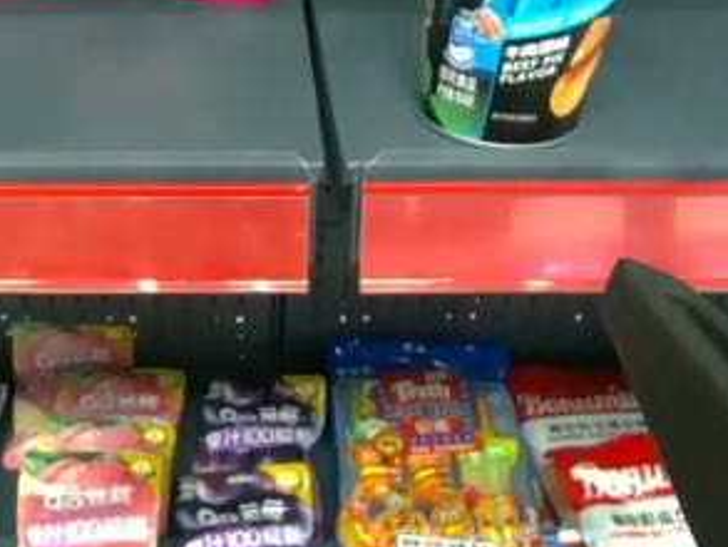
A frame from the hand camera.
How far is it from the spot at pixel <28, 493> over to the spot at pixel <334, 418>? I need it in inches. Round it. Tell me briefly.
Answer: Somewhere around 10in.
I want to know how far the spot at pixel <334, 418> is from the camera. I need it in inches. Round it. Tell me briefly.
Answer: Close to 27in.
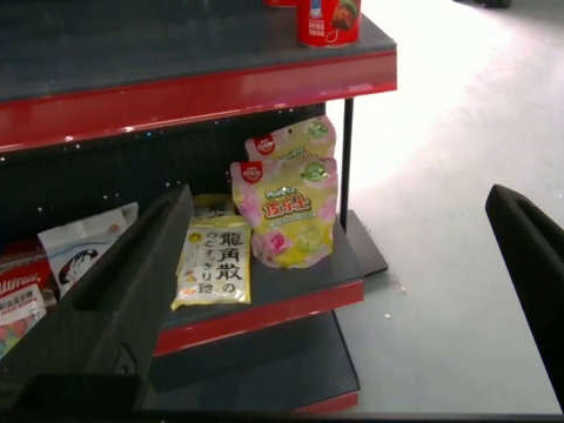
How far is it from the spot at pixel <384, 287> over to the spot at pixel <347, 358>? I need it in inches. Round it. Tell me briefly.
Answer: Somewhere around 17in.
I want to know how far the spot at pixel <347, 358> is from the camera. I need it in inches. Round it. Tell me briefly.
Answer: Close to 40in.
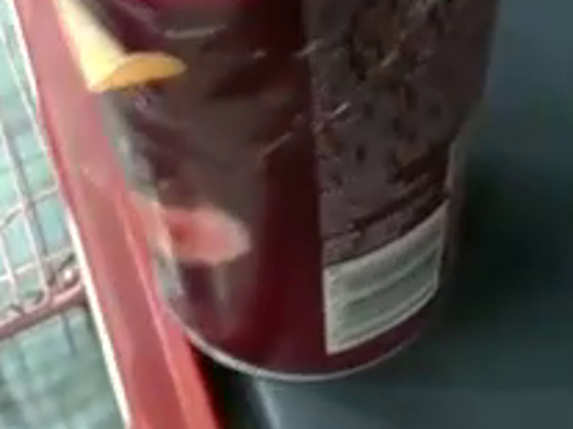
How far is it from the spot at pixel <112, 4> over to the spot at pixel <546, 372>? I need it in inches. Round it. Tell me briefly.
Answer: Somewhere around 5in.
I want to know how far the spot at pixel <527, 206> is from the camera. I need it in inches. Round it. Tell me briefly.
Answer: Close to 8in.
